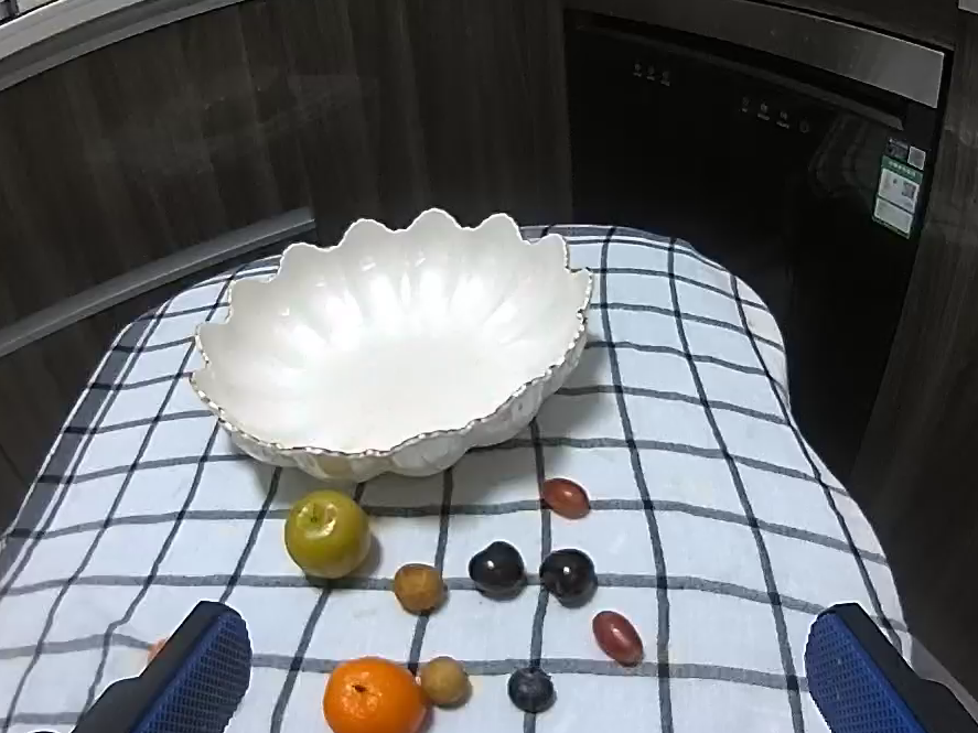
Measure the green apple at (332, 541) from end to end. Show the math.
True span ≈ 5.0 cm
Endpoints: (299, 500), (357, 572)
Apparent span = √((357 − 299)² + (572 − 500)²) = 92 px
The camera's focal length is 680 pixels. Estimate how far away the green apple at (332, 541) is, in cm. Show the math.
Depth = focal length × true span ÷ apparent span = 680 × 5.0 ÷ 92 = 37.0 cm
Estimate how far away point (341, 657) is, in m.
0.322
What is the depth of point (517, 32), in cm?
87.5
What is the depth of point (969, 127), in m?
0.419
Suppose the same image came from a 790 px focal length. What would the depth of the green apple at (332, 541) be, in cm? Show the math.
Depth = focal length × true span ÷ apparent span = 790 × 5.0 ÷ 92 = 42.9 cm
